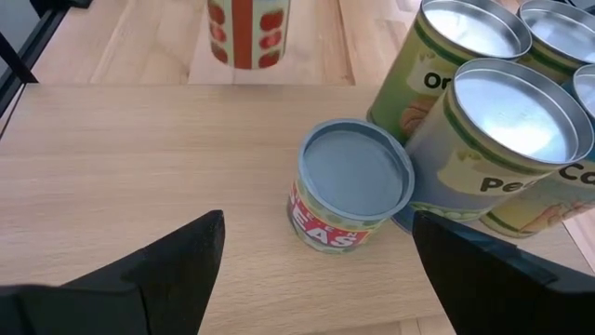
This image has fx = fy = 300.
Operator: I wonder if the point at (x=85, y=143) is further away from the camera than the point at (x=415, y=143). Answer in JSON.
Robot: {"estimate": true}
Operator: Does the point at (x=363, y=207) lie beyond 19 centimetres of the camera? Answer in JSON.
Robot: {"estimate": false}
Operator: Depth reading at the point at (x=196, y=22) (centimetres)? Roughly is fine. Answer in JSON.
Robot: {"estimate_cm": 36}
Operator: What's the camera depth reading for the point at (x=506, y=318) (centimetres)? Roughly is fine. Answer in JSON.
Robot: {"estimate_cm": 7}
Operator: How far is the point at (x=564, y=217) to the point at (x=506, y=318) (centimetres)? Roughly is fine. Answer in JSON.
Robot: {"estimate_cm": 17}
